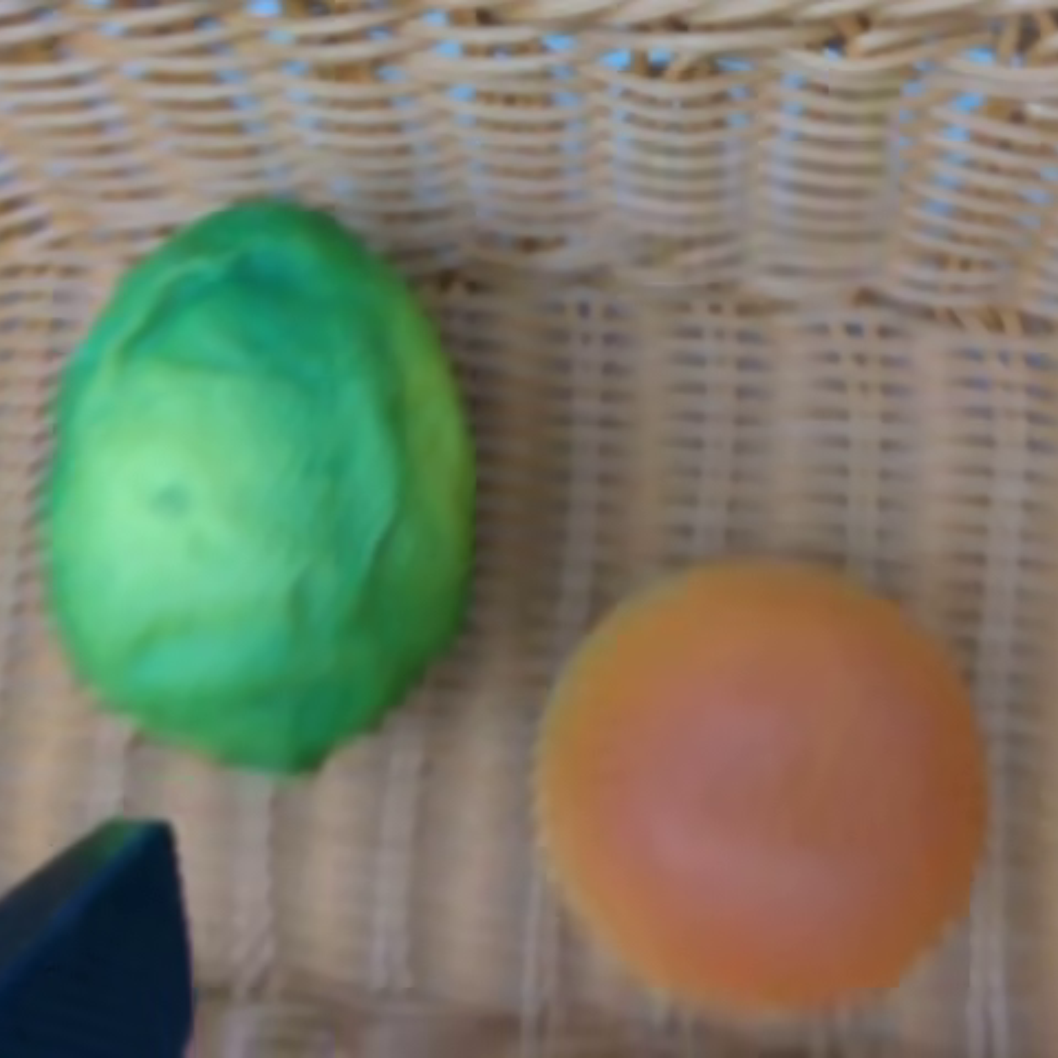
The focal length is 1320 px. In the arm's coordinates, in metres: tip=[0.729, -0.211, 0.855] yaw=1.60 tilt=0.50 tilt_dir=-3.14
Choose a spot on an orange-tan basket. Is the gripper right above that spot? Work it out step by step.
Orange-tan basket: at (913, 292)
Going straight down, the gripper lands at: (640, 812)
Offset right in the image ≈ 0.051 m
Offset up in the image ≈ 0.087 m
Image right, in the arm's axes = (cos(yaw), sin(yaw)) = (cos(1.60), sin(1.60)) = (-0.029, 1.000)
Image up, in the arm's axes = (-sin(yaw), cos(yaw)) = (-1.000, -0.029)
Move = offset right · image right + offset up · image up = 0.051 · (-0.029, 1.000) + 0.087 · (-1.000, -0.029) = (-0.088, 0.048) m
Goal = tip + move = (0.729, -0.211) + (-0.088, 0.048) = (0.641, -0.163) m
Length of the move = √((-0.088)² + 0.048²) = 0.100 m
Lined up (within 0.02 m)? 0.100 ≥ 0.02, so no
